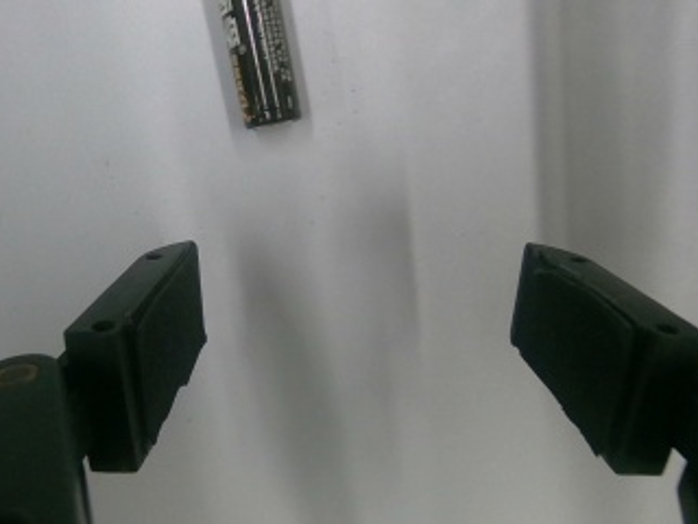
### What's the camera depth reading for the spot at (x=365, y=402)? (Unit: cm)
14.5 centimeters

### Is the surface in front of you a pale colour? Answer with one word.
Yes

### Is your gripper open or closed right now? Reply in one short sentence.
My gripper is open.

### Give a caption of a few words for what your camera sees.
Battery on a white surface beyond gripper fingers

